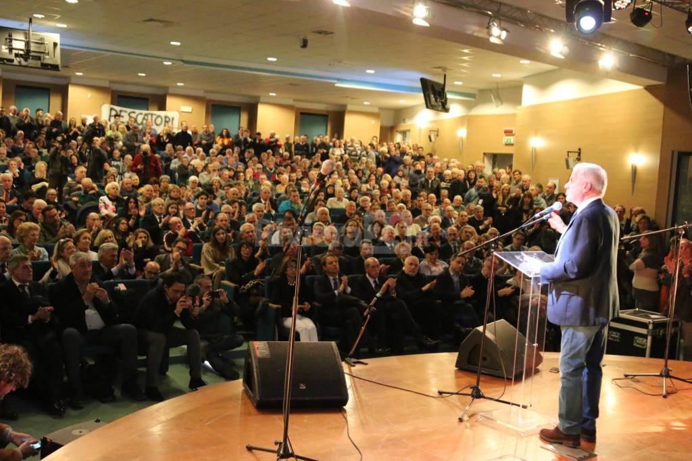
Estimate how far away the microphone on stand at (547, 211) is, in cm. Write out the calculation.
Opposite edges: (534, 218), (560, 202)
Physical size ≈ 14.2 cm
Apparent size = √((560 − 534)² + (218 − 202)²) = 31 px
Focal length ≈ 640 px
Distance from the camera = focal length × physical size / apparent size = 640 × 14.2 / 31 = 293.2 cm
